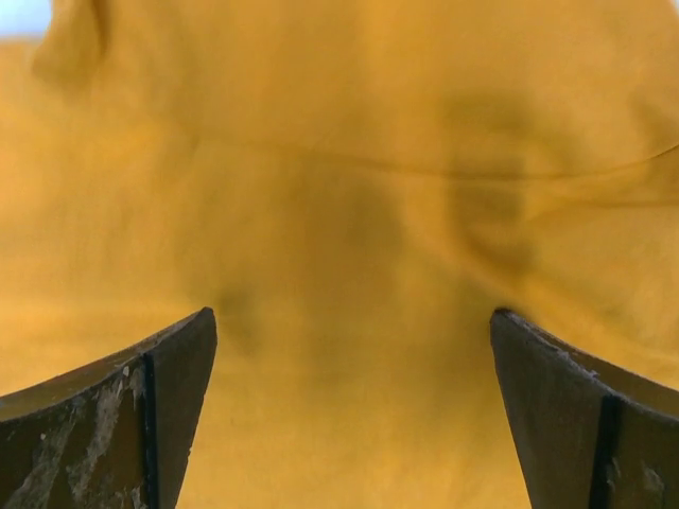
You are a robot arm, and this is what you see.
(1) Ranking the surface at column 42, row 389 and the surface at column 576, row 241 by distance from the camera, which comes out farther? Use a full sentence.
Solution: Looking at the surface at column 42, row 389 and the surface at column 576, row 241, the one further back is the surface at column 576, row 241.
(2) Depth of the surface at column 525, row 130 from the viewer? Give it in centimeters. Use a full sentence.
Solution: The distance between the camera and the surface at column 525, row 130 comes out to 13 cm.
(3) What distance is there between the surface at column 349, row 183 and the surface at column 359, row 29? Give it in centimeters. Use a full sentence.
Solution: The distance separating the surface at column 349, row 183 and the surface at column 359, row 29 is roughly 5 cm.
